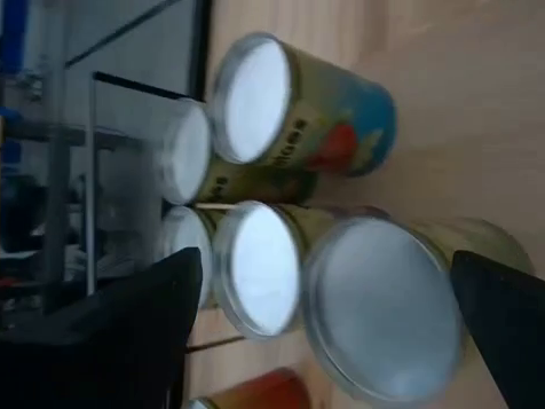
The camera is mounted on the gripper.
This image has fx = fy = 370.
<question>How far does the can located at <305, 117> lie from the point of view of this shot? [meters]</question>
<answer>approx. 0.186m</answer>
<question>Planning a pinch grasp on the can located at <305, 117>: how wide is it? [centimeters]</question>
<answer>approx. 5.9cm</answer>
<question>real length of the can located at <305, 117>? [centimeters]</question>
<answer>approx. 11.6cm</answer>
